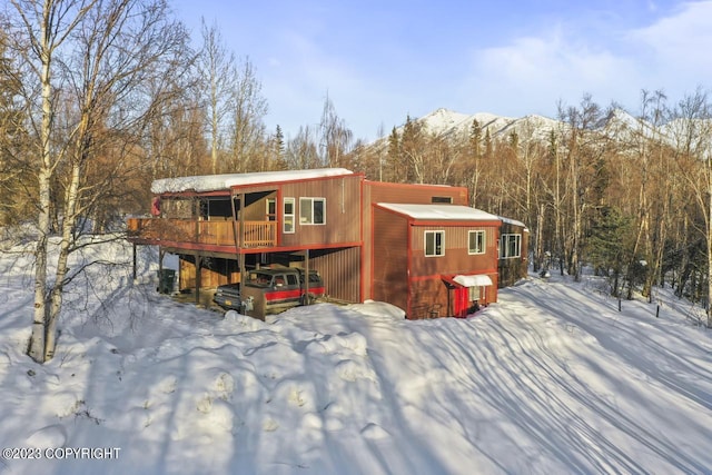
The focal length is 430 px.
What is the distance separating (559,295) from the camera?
79.6 ft

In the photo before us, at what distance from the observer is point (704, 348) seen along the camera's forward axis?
1725cm

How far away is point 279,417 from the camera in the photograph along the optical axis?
7898 mm

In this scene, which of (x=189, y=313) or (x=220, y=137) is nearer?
(x=189, y=313)

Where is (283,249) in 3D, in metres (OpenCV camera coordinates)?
(-2.87, 0.48, 17.03)

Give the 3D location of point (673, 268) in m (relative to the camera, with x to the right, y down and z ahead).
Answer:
(22.28, 2.19, 30.33)

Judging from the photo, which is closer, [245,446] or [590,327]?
[245,446]

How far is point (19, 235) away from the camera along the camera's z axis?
8945 mm

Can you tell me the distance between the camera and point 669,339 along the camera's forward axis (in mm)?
17828

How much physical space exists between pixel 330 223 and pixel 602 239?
20121 mm

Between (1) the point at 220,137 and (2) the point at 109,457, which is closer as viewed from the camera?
(2) the point at 109,457

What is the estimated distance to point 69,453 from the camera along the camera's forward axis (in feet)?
20.2

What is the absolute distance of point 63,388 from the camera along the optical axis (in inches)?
298

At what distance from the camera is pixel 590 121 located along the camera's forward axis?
1217 inches

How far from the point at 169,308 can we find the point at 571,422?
13696 millimetres

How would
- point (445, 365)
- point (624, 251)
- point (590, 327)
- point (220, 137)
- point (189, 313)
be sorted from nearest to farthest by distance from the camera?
point (445, 365) < point (189, 313) < point (590, 327) < point (624, 251) < point (220, 137)

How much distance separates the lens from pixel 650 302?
24531mm

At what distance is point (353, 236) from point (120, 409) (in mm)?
12631

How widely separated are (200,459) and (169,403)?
4.87ft

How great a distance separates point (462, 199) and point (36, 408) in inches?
845

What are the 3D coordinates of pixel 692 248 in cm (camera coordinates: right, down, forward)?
(2170, 72, 2788)

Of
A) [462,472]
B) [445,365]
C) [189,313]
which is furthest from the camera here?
[189,313]

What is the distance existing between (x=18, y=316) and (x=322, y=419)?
9097 millimetres
